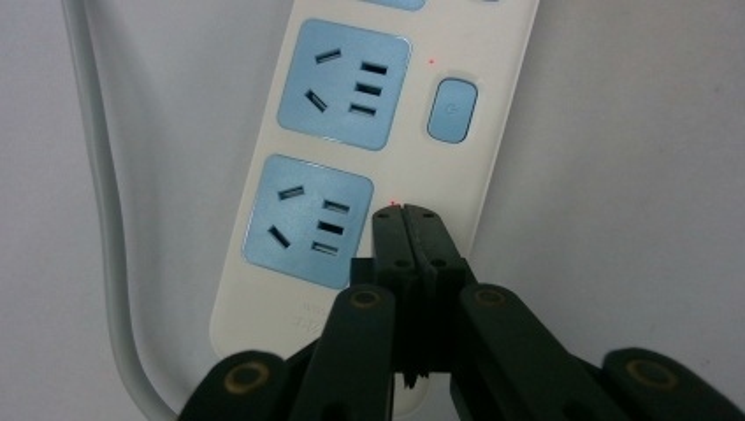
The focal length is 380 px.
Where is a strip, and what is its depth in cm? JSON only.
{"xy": [492, 132], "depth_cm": 11.2}
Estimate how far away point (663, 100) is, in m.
0.13
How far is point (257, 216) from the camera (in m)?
0.12
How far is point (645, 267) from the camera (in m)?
0.13
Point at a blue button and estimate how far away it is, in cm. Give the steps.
Position in the image: (452, 109)
Endpoints: (443, 141), (460, 82)
Size in pixels = sqrt((460 - 443)^2 + (141 - 82)^2) = 61 px
True size ≈ 1.8 cm
Depth = focal length * true size / size in pixels = 380 * 1.8 / 61 = 11.2 cm
